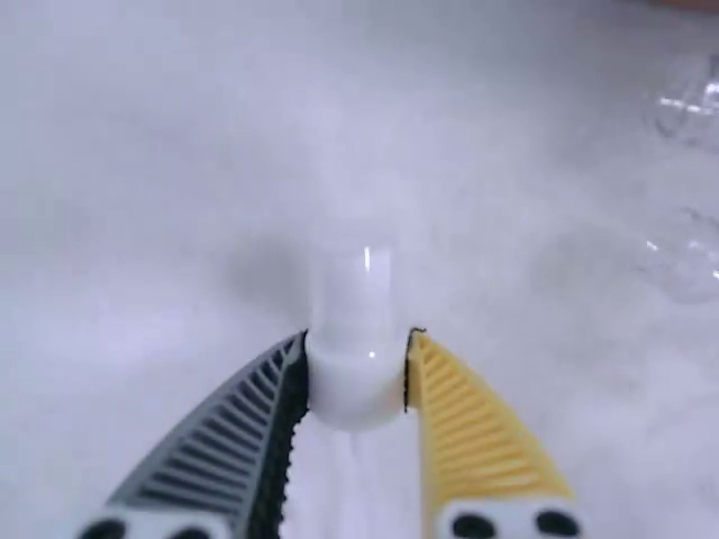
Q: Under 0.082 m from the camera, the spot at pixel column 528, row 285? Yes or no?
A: No.
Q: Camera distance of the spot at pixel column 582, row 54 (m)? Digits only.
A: 0.13
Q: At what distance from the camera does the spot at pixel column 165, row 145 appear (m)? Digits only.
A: 0.13
